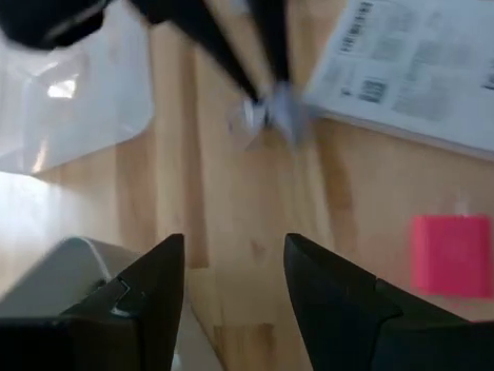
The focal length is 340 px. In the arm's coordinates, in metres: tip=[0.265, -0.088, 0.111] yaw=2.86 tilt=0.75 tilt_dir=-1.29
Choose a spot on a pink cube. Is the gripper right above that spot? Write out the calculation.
Pink cube: at (452, 248)
Spot straight below the gripper: (314, 268)
Gap right in the picture ≈ 0.070 m
Gap up in the picture ≈ 0.006 m
Picture right, in the arm's axes = (cos(yaw), sin(yaw)) = (cos(2.86), sin(2.86)) = (-0.961, 0.278)
Picture up, in the arm's axes = (-sin(yaw), cos(yaw)) = (-0.278, -0.961)
Move = gap right × picture right + gap up × picture up = 0.070 × (-0.961, 0.278) + 0.006 × (-0.278, -0.961) = (-0.069, 0.014) m
Target = tip + move = (0.265, -0.088) + (-0.069, 0.014) = (0.196, -0.074) m
Distance to move = √((-0.069)² + 0.014²) = 0.070 m
Lined up (within 0.02 m)? 0.070 ≥ 0.02, so no
